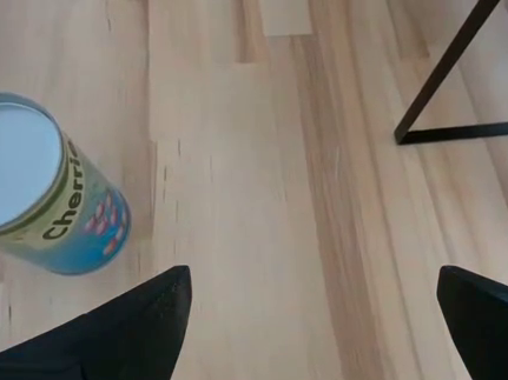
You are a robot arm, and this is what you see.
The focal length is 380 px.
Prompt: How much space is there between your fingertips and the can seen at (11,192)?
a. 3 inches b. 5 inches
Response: b. 5 inches

